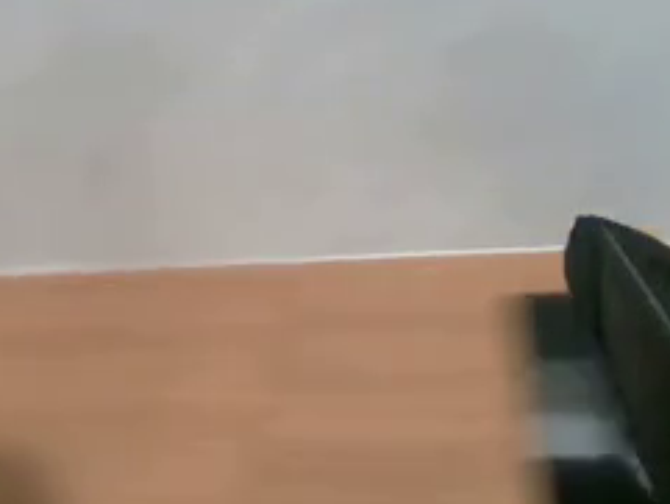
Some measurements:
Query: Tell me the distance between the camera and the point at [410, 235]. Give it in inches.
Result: Roughly 31.9 inches.
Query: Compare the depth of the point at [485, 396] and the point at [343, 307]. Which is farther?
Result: I'd go with the point at [343, 307].
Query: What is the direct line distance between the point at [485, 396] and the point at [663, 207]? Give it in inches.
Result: approx 9.8 inches
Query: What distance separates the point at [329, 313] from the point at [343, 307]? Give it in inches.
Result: Approximately 0.5 inches.
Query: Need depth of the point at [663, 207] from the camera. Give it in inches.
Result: 31.0 inches or so.
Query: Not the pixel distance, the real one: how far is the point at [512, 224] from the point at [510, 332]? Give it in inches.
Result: Roughly 5.0 inches.
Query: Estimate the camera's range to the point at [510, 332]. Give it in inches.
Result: The camera is 27.8 inches from the point at [510, 332].
